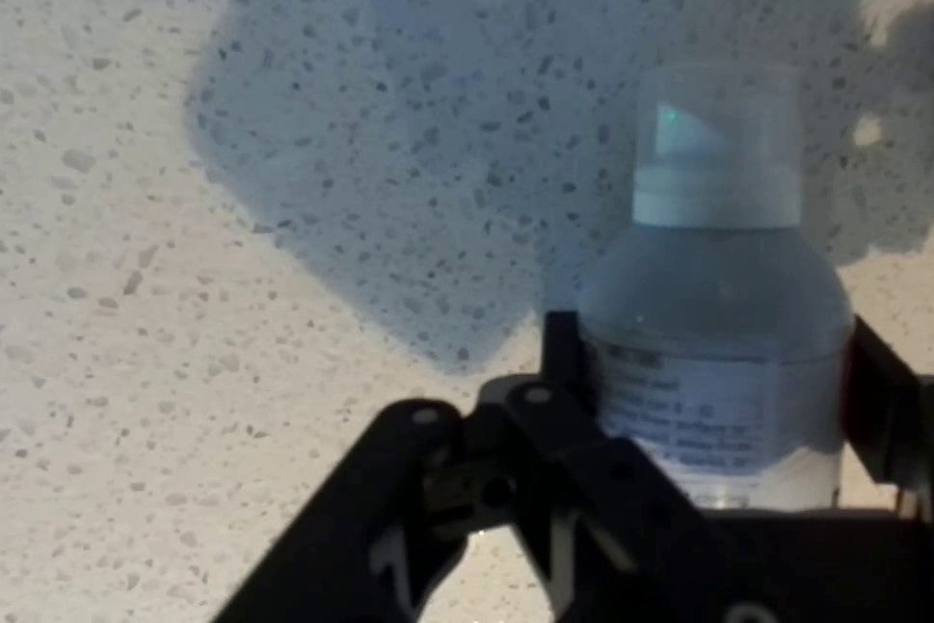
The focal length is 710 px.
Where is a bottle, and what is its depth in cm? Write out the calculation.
Pixel: (714, 306)
Endpoints: (589, 283), (842, 286)
Size in the image = sqrt((842 - 589)**2 + (286 - 283)**2) = 253 px
Physical size ~ 4.9 cm
Distance = focal length * physical size / size in the image = 710 * 4.9 / 253 = 13.8 cm
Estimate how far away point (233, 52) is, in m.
0.16
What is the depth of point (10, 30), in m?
0.15
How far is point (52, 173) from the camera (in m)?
0.15
